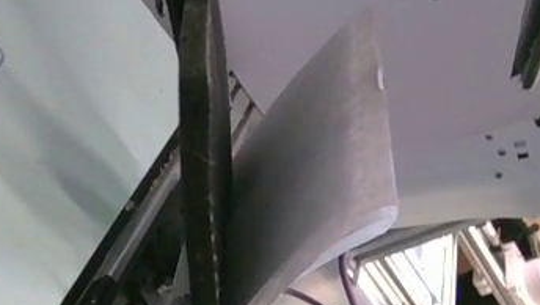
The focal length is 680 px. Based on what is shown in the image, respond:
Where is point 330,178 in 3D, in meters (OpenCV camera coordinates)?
(0.008, 0.004, 0.098)

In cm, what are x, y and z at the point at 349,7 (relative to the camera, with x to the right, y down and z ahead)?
(8.5, -15.8, 77.7)

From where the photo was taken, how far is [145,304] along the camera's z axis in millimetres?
553

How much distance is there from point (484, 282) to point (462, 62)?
78.3 cm

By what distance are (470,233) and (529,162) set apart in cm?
93.4

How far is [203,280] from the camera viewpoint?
9.8 centimetres

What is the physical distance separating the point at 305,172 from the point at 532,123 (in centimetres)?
43.9

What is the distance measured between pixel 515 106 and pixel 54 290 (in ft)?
1.822

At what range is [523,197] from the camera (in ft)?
1.590

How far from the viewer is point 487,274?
1417mm

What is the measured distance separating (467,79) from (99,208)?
447 mm

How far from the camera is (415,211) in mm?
502

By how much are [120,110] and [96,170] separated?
3.33 inches

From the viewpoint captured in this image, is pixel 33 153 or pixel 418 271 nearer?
pixel 33 153

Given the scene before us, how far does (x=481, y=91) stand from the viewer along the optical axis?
0.796 m

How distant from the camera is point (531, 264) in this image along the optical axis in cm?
147.7

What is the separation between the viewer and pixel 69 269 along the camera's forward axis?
1.687 feet

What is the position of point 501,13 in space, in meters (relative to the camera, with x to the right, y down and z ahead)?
(0.239, -0.142, 0.741)

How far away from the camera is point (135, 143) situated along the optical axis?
0.649m
